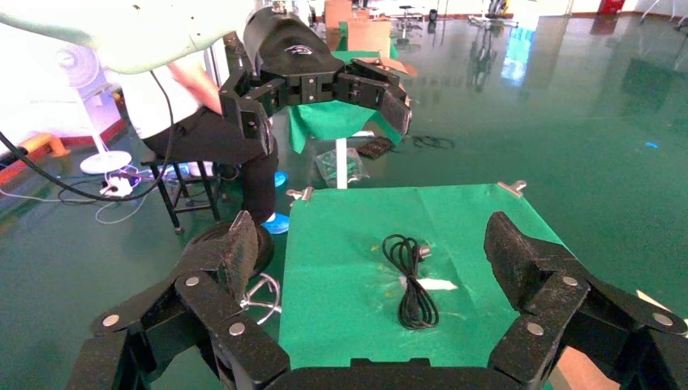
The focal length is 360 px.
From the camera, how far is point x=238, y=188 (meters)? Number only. 2.358
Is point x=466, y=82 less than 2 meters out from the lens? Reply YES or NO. NO
